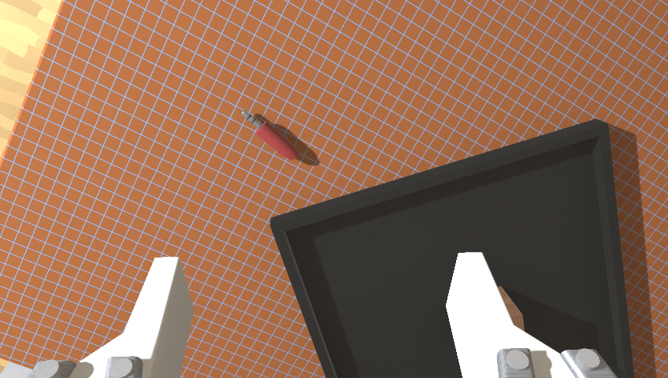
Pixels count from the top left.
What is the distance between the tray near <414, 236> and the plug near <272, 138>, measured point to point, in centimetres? 11.7 cm.
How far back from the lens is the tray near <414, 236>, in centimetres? 35.6 cm.
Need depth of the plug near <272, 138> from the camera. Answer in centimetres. 31.7 cm.
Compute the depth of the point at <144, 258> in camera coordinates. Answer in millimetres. 347 mm.
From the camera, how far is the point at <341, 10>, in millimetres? 306 mm.
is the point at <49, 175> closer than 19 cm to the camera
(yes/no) No.
